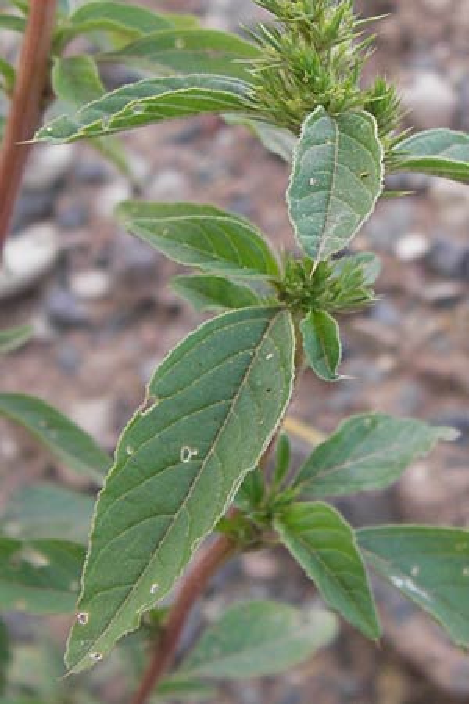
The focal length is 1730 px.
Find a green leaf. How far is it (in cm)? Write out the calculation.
Pixel: (180, 468)
Opposite edges: (71, 668), (268, 308)
Apparent size = sqrt((268 - 71)**2 + (668 - 308)**2) = 410 px
True size ~ 7.3 cm
Distance = focal length * true size / apparent size = 1730 * 7.3 / 410 = 30.8 cm
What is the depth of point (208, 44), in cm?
35.4
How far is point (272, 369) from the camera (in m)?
0.311
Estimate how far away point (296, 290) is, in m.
0.321
